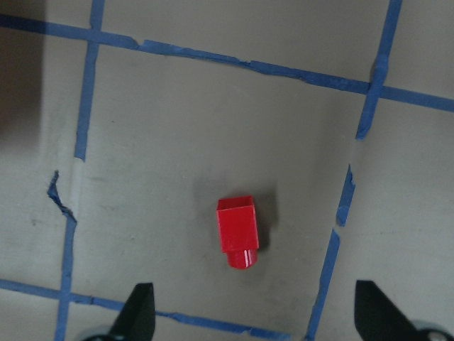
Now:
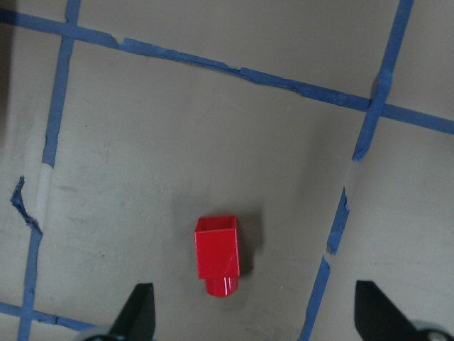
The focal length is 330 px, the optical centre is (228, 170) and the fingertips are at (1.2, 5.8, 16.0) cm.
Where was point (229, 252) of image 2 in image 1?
[248, 227]
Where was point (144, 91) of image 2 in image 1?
[164, 87]
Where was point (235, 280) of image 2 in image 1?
[254, 252]
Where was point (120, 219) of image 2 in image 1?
[147, 204]
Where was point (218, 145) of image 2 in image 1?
[233, 133]
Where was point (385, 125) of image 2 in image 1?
[384, 105]
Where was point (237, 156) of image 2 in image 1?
[251, 142]
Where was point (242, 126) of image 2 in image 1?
[255, 114]
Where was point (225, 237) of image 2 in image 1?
[244, 214]
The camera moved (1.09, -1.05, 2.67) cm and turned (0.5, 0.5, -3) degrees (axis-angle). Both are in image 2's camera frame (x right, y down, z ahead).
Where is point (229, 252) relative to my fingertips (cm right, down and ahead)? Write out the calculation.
Match in image 1: (248, 227)
Lens distortion: small
With the camera's turn undone = (248, 227) rotated by (-0.5, -0.5, 3) degrees = (242, 231)
Disparity in y = 231 - 252 = -21 px
Pixels from centre = 231 - 170 = 61 px
Depth = (focal length · move down - pixels from centre · move ahead) / disparity = (330 · (-1.05) - 61 · 2.67) / (-21) = (-346.5 - 162.87) / (-21) = -509.37 / (-21) = 24.3 cm
Right of the camera = (x - centre x) · depth / focal length = (229 - 228) · 24.3 / 330 = 0.1 cm
Down from the camera = (y - centre y) · depth / focal length = (252 - 170) · 24.3 / 330 = 6.0 cm
From the fingertips = (right, down, depth) - fingertips = (0.1, 6.0, 24.3) - (1.2, 5.8, 16.0) = (-1.1, 0.2, 8.3) cm
Would closing now pinch that exact spot? no
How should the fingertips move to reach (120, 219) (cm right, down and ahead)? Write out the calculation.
Match in image 1: (147, 204)
Lens distortion: small
With the camera's turn undone = (147, 204) rotated by (-0.5, -0.5, 3) degrees = (142, 203)
Disparity in x = 142 - 120 = 22 px
Pixels from centre = 142 - 228 = -86 px
Depth = (focal length · move right - pixels from centre · move ahead) / disparity = (330 · 1.09 - (-86) · 2.67) / 22 = (359.7 - (-229.62)) / 22 = 589.32 / 22 = 26.8 cm
Right of the camera = (x - centre x) · depth / focal length = (120 - 228) · 26.8 / 330 = -8.8 cm
Down from the camera = (y - centre y) · depth / focal length = (219 - 170) · 26.8 / 330 = 4.0 cm
From the fingertips = (right, down, depth) - fingertips = (-8.8, 4.0, 26.8) - (1.2, 5.8, 16.0) = (-10.0, -1.8, 10.8) cm
Would closing now pinch that exact spot? no
